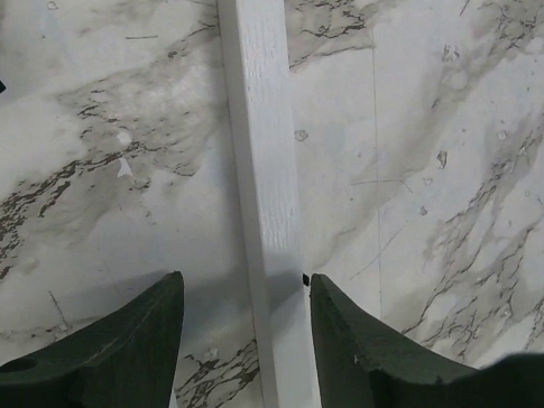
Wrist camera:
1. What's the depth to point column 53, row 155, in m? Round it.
0.13
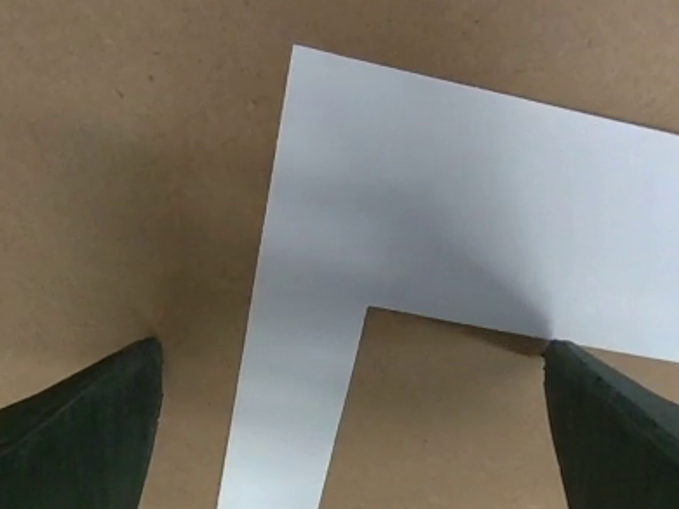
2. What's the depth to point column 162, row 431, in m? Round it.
0.16
